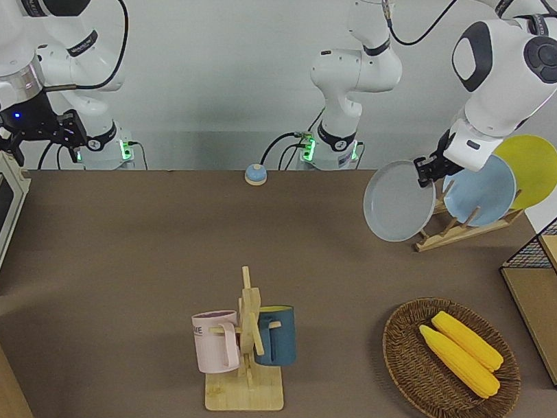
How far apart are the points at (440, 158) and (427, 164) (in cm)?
2.5
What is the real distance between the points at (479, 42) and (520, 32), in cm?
5.2
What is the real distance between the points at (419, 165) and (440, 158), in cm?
4.0
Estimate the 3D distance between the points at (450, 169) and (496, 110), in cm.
20.7
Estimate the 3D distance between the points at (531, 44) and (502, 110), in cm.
9.3
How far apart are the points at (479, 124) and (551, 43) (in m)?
0.137
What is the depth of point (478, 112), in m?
0.686
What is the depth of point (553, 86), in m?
0.600
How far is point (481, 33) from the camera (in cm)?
65.6
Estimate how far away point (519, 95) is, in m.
0.617
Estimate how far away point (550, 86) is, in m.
0.599
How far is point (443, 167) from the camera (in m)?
0.826
